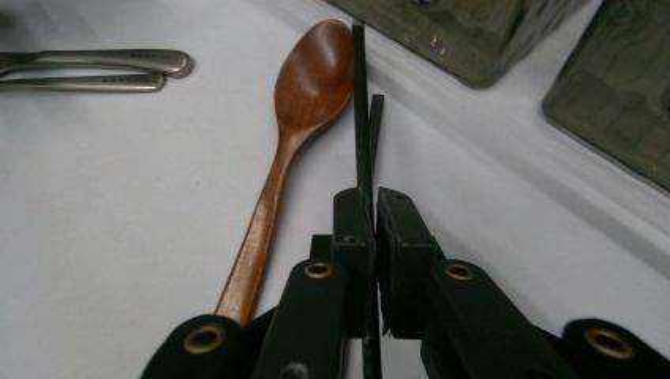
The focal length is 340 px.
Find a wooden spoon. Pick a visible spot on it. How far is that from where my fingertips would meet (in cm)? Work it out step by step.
Where the fingertips would meet: pixel (361, 209), depth: about 11.2 cm
Wooden spoon: pixel (315, 81), depth: about 16.7 cm
Ahead = object depth - fingertip depth = 16.7 - 11.2 = 5.5 cm
Right of the fingertips: about -1.8 cm
Down from the fingertips: about -5.9 cm
Straight-line distance = sqrt(ahead^2 + right^2 + down^2) = sqrt(5.5^2 + (-1.8)^2 + (-5.9)^2) = 8.3 cm
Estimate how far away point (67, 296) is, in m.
0.152
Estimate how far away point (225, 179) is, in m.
0.168
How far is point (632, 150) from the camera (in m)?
0.134
